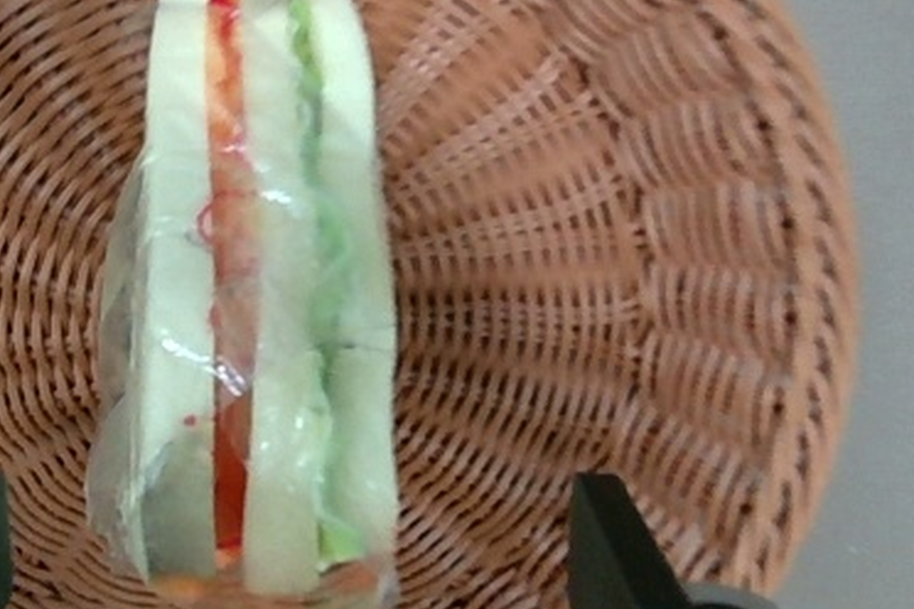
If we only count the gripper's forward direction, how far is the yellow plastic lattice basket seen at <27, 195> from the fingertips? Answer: I can't find the yellow plastic lattice basket in this picture.
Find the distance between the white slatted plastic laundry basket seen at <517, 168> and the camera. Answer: I don't see any white slatted plastic laundry basket in this image.
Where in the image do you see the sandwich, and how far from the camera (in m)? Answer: <244, 295>, 0.174 m
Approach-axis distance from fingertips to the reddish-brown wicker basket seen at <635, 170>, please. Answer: 0.099 m ahead.
